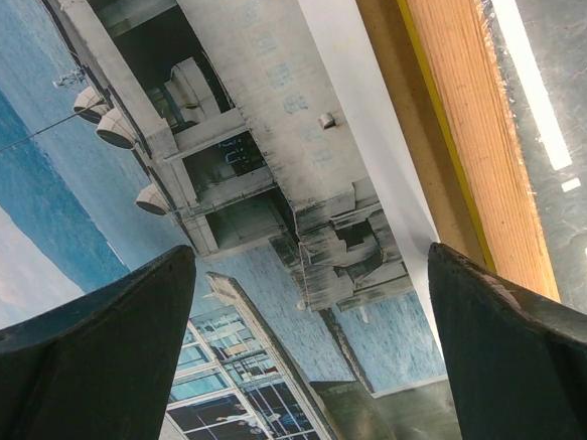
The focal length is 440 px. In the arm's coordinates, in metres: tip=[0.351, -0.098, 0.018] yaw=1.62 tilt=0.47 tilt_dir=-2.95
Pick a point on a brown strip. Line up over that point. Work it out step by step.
Brown strip: at (407, 80)
Spot straight below the gripper: (309, 247)
Error right in the picture ~ 0.029 m
Error up in the picture ~ 0.058 m
Picture right, in the arm's axes = (cos(yaw), sin(yaw)) = (cos(1.62), sin(1.62)) = (-0.049, 0.999)
Picture up, in the arm's axes = (-sin(yaw), cos(yaw)) = (-0.999, -0.049)
Move = error right * picture right + error up * picture up = 0.029 * (-0.049, 0.999) + 0.058 * (-0.999, -0.049) = (-0.059, 0.026) m
Target = tip + move = (0.351, -0.098) + (-0.059, 0.026) = (0.292, -0.072) m
Distance to move = sqrt((-0.059)**2 + 0.026**2) = 0.064 m
Lined up already (within 0.02 m)? 0.064 >= 0.02, so no
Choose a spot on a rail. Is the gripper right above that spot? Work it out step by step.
Rail: at (476, 109)
Spot straight below the gripper: (309, 247)
Error right in the picture ~ 0.049 m
Error up in the picture ~ 0.051 m
Picture right, in the arm's axes = (cos(yaw), sin(yaw)) = (cos(1.62), sin(1.62)) = (-0.049, 0.999)
Picture up, in the arm's axes = (-sin(yaw), cos(yaw)) = (-0.999, -0.049)
Move = error right * picture right + error up * picture up = 0.049 * (-0.049, 0.999) + 0.051 * (-0.999, -0.049) = (-0.053, 0.046) m
Target = tip + move = (0.351, -0.098) + (-0.053, 0.046) = (0.298, -0.052) m
Distance to move = sqrt((-0.053)**2 + 0.046**2) = 0.070 m
Lined up (within 0.02 m)? 0.070 >= 0.02, so no
